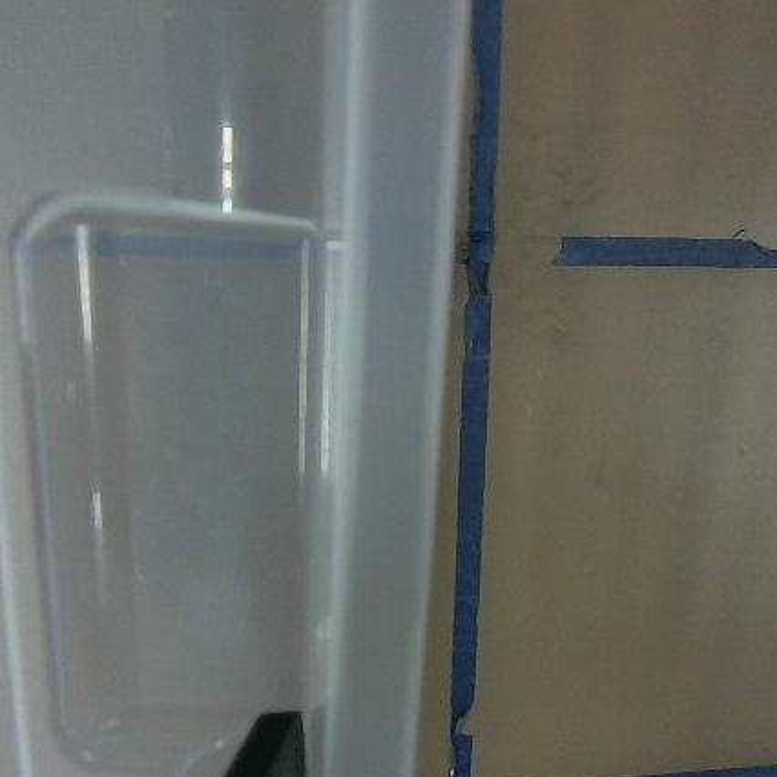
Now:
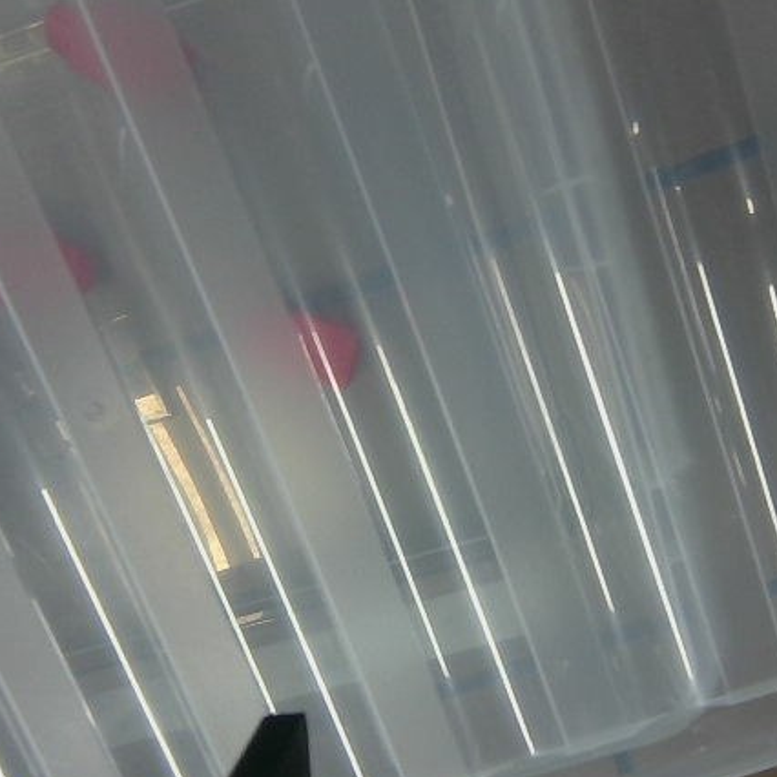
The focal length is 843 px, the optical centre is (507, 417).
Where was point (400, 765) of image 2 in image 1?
out of view
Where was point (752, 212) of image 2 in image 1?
out of view
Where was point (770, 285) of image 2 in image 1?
out of view
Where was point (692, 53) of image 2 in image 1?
out of view
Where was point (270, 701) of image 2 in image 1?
out of view
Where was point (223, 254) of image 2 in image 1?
out of view
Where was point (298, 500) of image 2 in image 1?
out of view
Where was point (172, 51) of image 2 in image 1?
out of view
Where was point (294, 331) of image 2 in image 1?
out of view
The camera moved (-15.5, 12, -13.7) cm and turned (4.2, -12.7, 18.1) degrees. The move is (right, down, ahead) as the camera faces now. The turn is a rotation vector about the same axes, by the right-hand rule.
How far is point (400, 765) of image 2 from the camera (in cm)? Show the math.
Match in image 1: out of view, so can't triangulate
Depth by eye ≈ 32.6 cm
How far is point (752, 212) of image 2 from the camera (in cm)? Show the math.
Match in image 1: out of view, so can't triangulate
Depth by eye ≈ 28.3 cm
